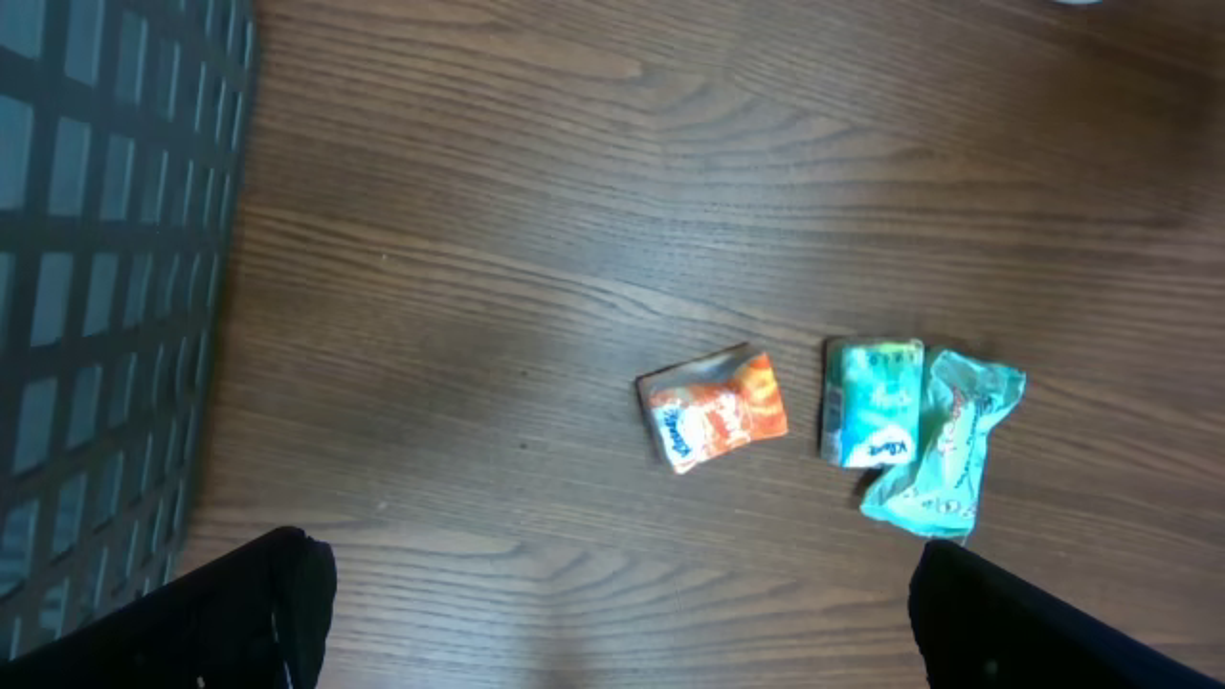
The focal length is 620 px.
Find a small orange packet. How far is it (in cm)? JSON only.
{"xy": [712, 399], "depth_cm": 34.1}
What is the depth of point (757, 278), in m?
0.37
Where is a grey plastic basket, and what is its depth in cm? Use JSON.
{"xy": [125, 69], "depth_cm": 18.5}
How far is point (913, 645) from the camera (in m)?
0.42
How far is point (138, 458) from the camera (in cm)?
24.2
